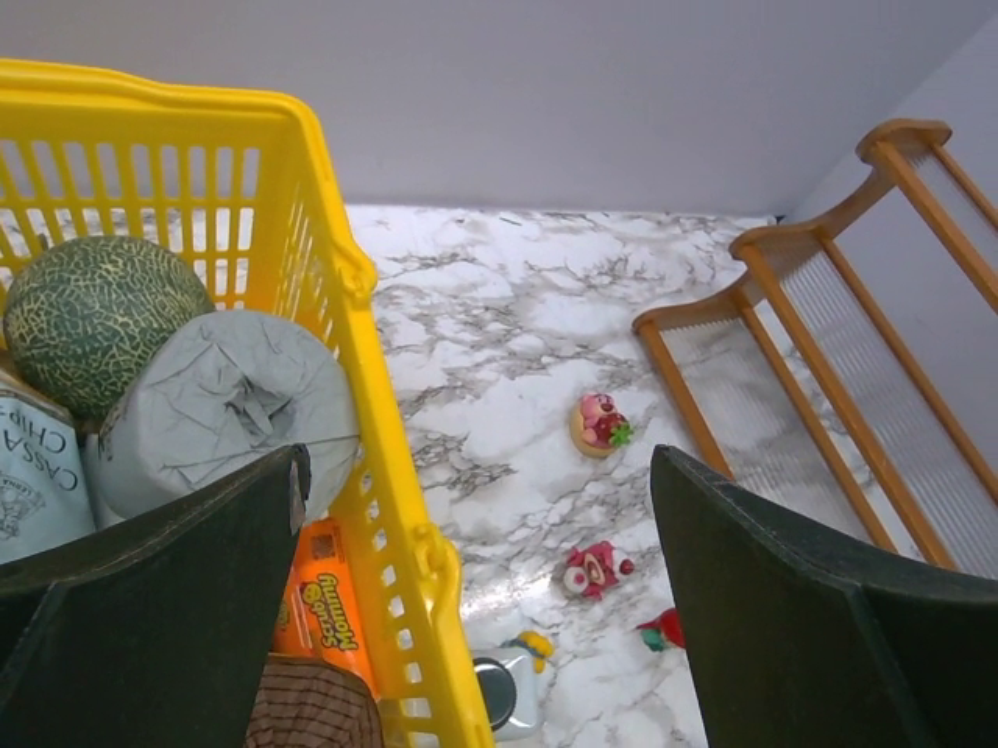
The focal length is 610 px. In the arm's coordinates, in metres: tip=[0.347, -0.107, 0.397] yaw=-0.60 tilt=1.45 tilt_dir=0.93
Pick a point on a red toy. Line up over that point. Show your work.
Red toy: pixel (594, 568)
Going straight down, the gripper lands at: (350, 633)
Gap right in the image ≈ 0.207 m
Gap up in the image ≈ 0.081 m
Image right, in the arm's axes = (cos(yaw), sin(yaw)) = (cos(-0.60), sin(-0.60)) = (0.825, -0.565)
Image up, in the arm's axes = (-sin(yaw), cos(yaw)) = (0.565, 0.825)
Move = gap right × image right + gap up × image up = 0.207 × (0.825, -0.565) + 0.081 × (0.565, 0.825) = (0.217, -0.050) m
Target = tip + move = (0.347, -0.107) + (0.217, -0.050) = (0.564, -0.157) m
Distance to move = √(0.217² + (-0.050)²) = 0.223 m
Lined up before the move (within 0.02 m)? 0.223 ≥ 0.02, so no
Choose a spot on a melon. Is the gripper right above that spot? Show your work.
Melon: pixel (95, 304)
Going straight down, the gripper lands at: (350, 633)
Gap right in the image ≈ -0.167 m
Gap up in the image ≈ 0.154 m
Image right, in the arm's axes = (cos(yaw), sin(yaw)) = (cos(-0.60), sin(-0.60)) = (0.825, -0.565)
Image up, in the arm's axes = (-sin(yaw), cos(yaw)) = (0.565, 0.825)
Move = gap right × image right + gap up × image up = -0.167 × (0.825, -0.565) + 0.154 × (0.565, 0.825) = (-0.051, 0.221) m
Target = tip + move = (0.347, -0.107) + (-0.051, 0.221) = (0.296, 0.114) m
Distance to move = √((-0.051)² + 0.221²) = 0.227 m
Lined up (within 0.02 m)? 0.227 ≥ 0.02, so no
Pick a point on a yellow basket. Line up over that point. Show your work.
Yellow basket: pixel (215, 175)
Going straight down, the gripper lands at: (350, 633)
Gap right in the image ≈ -0.129 m
Gap up in the image ≈ 0.263 m
Image right, in the arm's axes = (cos(yaw), sin(yaw)) = (cos(-0.60), sin(-0.60)) = (0.825, -0.565)
Image up, in the arm's axes = (-sin(yaw), cos(yaw)) = (0.565, 0.825)
Move = gap right × image right + gap up × image up = -0.129 × (0.825, -0.565) + 0.263 × (0.565, 0.825) = (0.042, 0.290) m
Target = tip + move = (0.347, -0.107) + (0.042, 0.290) = (0.389, 0.183) m
Distance to move = √(0.042² + 0.290²) = 0.293 m
Lined up before the move (within 0.02 m)? 0.293 ≥ 0.02, so no
